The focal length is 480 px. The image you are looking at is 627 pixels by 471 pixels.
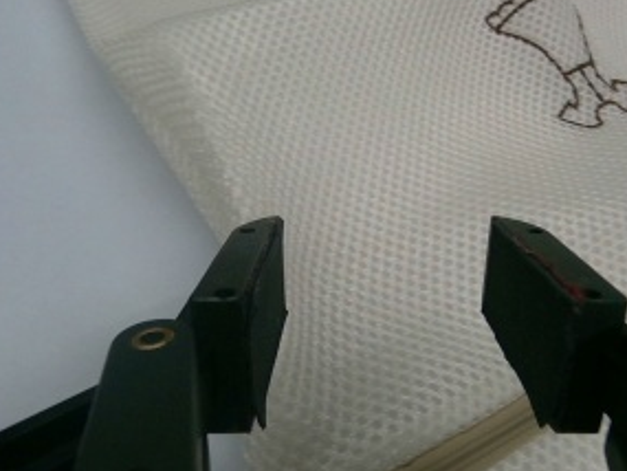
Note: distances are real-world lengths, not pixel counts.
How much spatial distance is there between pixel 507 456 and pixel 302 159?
11.5 centimetres

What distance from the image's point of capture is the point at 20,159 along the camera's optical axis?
0.182m

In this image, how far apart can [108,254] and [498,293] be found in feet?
0.417

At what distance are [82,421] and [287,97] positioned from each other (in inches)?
5.54

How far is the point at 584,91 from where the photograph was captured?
0.679ft

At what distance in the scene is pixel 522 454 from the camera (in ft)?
0.380

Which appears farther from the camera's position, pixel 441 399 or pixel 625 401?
pixel 441 399

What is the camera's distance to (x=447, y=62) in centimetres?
20.2

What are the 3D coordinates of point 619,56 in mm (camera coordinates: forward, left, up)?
(223, -150, 88)

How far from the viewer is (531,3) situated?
21.6cm

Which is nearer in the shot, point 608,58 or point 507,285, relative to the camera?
point 507,285

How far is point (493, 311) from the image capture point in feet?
0.318

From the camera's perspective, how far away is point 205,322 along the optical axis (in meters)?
0.075

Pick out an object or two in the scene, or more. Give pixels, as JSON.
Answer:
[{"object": "mesh", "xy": [381, 185]}]

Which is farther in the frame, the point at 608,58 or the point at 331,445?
the point at 608,58

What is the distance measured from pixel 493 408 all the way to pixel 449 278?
47 millimetres

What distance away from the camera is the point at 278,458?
112 millimetres

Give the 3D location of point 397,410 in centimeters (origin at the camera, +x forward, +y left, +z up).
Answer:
(12.3, -2.2, -4.5)
